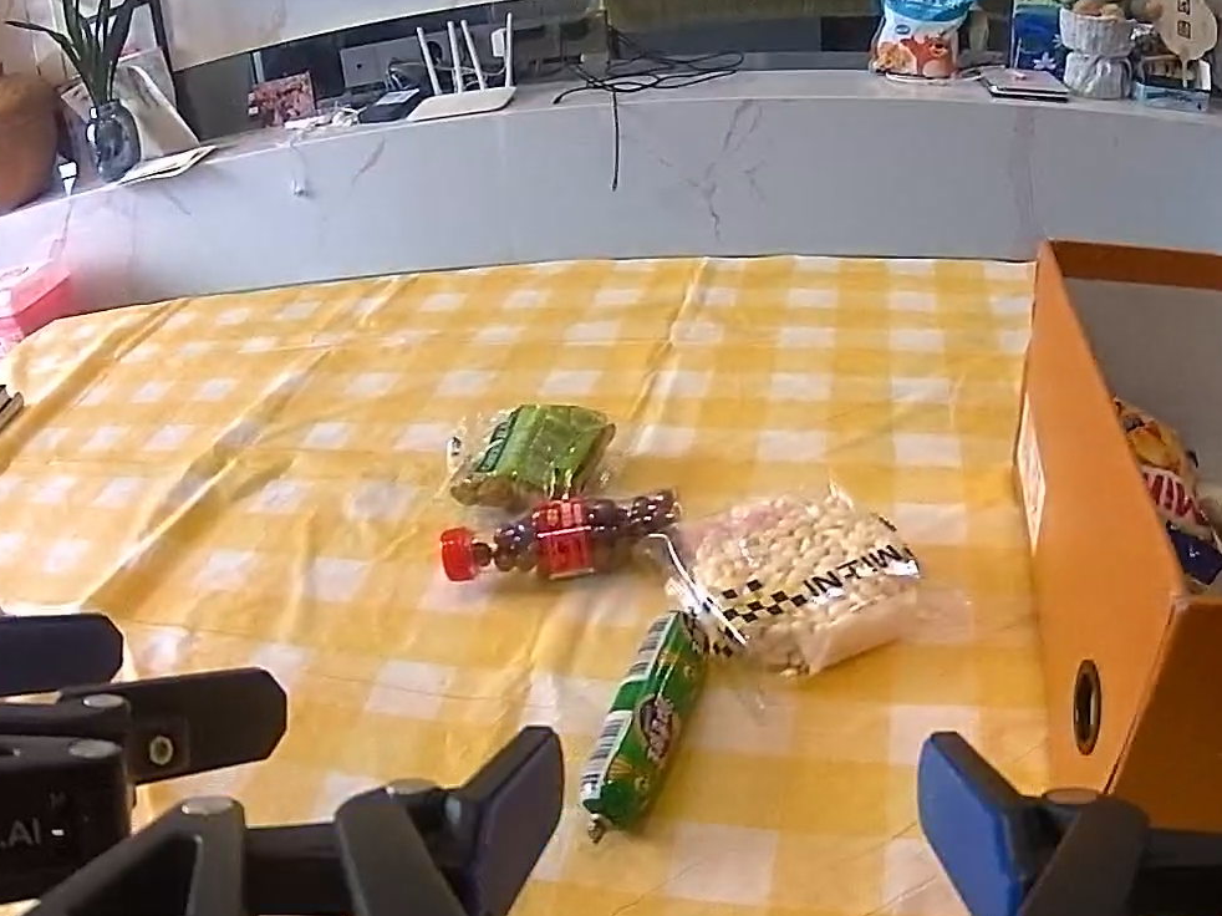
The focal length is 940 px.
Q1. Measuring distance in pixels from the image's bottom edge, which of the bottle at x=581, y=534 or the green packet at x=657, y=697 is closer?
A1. the green packet

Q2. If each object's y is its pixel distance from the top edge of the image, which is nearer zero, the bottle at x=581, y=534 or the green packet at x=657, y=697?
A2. the bottle

